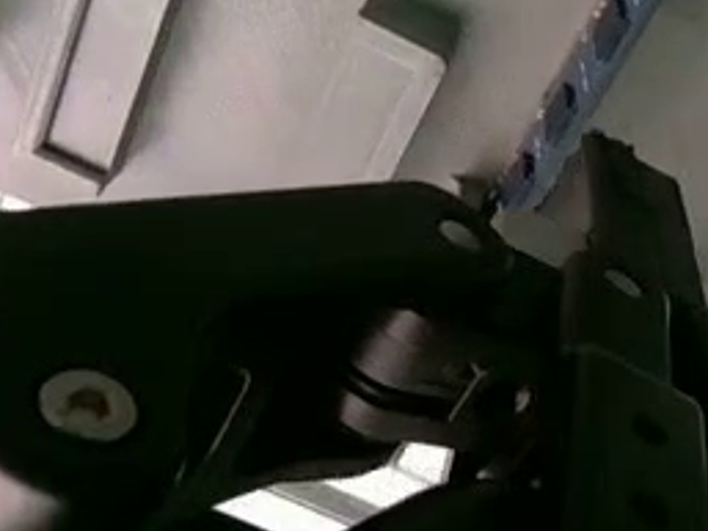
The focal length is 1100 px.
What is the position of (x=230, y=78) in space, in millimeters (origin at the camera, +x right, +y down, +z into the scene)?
(-22, -35, 209)

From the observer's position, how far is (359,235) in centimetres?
11.1

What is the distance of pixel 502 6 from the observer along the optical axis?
19.2 centimetres

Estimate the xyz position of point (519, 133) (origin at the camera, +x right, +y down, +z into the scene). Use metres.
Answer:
(0.031, -0.025, 0.203)

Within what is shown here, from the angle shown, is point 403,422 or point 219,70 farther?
point 219,70

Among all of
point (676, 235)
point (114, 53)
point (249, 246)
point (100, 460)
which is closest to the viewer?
point (100, 460)

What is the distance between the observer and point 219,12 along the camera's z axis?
0.203 metres

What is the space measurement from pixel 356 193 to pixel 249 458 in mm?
30

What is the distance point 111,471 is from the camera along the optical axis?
2.96 inches

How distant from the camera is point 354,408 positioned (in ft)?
0.372

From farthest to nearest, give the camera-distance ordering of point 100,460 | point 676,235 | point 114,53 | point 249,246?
point 114,53 > point 676,235 > point 249,246 > point 100,460

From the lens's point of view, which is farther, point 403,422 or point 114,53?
point 114,53

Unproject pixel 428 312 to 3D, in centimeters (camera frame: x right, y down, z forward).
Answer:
(0.8, 0.5, 11.3)

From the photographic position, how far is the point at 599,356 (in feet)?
0.330

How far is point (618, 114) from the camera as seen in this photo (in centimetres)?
19.8

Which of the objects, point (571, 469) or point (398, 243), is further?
point (398, 243)

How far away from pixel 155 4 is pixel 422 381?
0.349 ft

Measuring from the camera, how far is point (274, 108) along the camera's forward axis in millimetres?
210

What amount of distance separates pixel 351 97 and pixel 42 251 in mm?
110

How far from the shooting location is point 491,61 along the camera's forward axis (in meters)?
0.197

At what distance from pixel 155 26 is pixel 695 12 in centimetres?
9.4

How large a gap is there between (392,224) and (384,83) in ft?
0.265

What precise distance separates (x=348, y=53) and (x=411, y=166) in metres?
0.029
